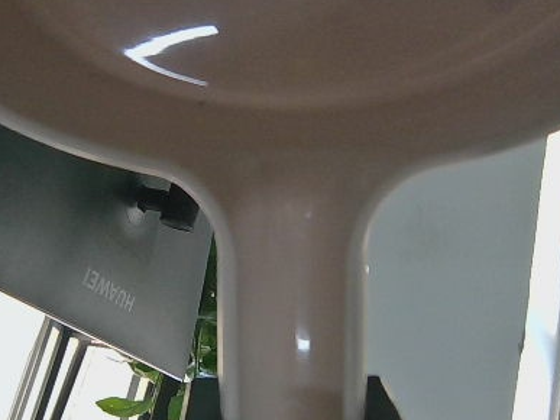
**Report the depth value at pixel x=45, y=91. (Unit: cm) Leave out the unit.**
14.7

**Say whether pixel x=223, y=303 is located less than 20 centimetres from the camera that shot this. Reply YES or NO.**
YES.

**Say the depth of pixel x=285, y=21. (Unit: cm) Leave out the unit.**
16.8

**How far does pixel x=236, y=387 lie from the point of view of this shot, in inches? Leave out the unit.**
4.9

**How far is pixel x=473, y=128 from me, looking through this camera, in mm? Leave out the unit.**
143

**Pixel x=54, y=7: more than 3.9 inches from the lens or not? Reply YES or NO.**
YES.

